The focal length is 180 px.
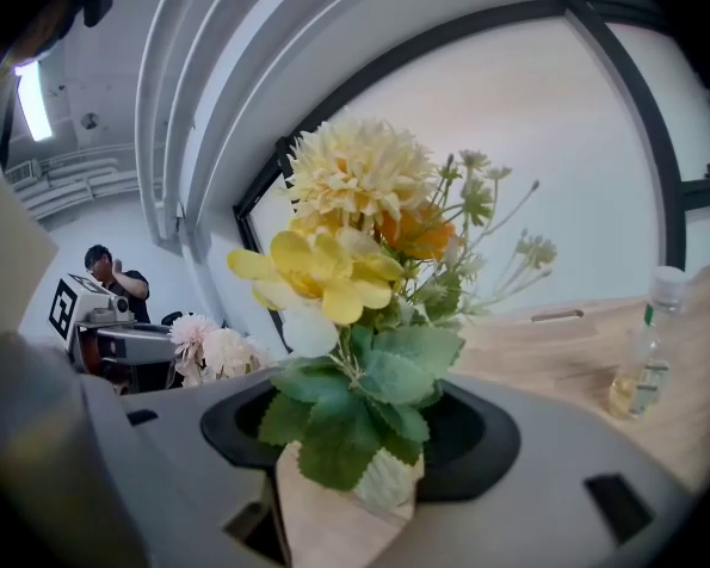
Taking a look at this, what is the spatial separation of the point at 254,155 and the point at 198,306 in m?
1.928

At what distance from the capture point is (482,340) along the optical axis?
33.4 centimetres

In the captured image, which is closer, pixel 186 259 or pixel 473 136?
pixel 473 136

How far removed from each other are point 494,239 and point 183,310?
2903mm

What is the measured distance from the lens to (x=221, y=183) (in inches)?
41.49

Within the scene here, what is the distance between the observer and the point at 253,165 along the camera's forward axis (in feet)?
3.366

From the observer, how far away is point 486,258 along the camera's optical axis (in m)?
0.630

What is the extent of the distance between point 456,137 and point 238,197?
1663 millimetres

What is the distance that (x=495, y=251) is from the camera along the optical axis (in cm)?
60.1

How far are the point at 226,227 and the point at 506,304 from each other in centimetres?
210.2

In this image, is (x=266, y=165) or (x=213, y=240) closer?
(x=266, y=165)

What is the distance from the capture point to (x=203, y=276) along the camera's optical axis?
173.5cm

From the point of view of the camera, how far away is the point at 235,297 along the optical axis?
4.809 feet

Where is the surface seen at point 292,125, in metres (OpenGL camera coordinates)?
(-0.354, 0.915, -0.806)

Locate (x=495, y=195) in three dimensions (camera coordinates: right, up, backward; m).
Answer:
(0.525, 0.328, -0.532)

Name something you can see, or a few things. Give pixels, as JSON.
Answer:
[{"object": "small white ribbed vase", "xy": [390, 483]}]

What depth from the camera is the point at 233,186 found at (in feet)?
3.830

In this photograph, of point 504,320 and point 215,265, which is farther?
point 215,265
